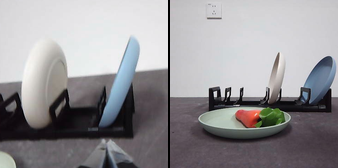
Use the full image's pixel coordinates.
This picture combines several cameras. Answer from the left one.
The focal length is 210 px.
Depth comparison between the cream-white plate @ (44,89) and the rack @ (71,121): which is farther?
the rack
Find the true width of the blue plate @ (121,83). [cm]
3 cm
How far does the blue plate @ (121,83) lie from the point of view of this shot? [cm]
34 cm
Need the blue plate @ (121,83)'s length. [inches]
7 in
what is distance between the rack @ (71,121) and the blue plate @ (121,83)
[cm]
21 cm
